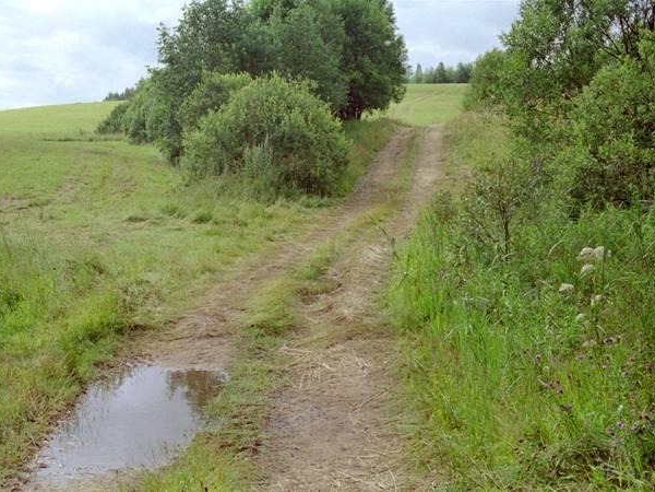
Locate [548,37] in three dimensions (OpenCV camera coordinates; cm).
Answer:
(426, -401, 1221)

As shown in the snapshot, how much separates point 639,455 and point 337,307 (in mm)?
4598

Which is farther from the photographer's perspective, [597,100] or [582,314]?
[597,100]

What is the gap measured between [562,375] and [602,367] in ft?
0.82

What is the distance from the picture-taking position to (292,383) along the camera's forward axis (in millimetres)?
5720

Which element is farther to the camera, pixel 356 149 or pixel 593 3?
pixel 356 149

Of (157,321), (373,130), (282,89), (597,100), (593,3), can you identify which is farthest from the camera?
(373,130)

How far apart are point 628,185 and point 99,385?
6.42m

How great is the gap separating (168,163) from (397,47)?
1796cm

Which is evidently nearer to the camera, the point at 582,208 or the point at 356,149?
the point at 582,208

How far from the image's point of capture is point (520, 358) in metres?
4.76

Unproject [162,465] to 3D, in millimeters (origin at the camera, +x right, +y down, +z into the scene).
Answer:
(-1146, 1516, 4316)

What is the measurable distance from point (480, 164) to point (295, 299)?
11.3 metres

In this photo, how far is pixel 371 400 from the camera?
5304 millimetres

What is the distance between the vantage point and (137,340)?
683 cm

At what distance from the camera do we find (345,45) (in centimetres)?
3629

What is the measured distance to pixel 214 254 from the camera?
32.8 feet

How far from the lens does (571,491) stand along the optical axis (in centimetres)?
336

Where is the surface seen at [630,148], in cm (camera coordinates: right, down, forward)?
(369, -119, 773)

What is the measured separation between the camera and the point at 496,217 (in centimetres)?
726

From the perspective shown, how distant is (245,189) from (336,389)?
1005 cm

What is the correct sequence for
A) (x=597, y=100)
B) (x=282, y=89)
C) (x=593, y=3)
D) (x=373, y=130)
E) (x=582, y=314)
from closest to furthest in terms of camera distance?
(x=582, y=314)
(x=597, y=100)
(x=593, y=3)
(x=282, y=89)
(x=373, y=130)

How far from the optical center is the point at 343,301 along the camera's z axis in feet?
25.7
